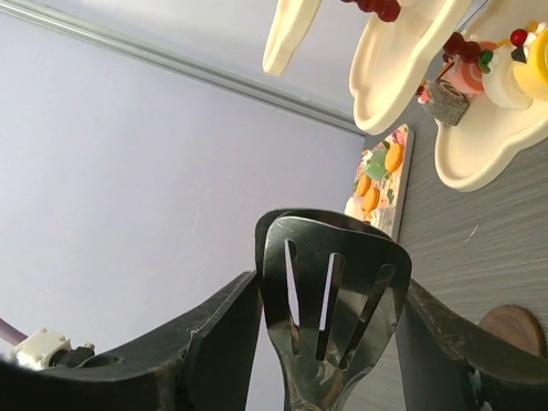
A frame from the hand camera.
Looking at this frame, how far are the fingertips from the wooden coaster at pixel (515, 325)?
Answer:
27.4 centimeters.
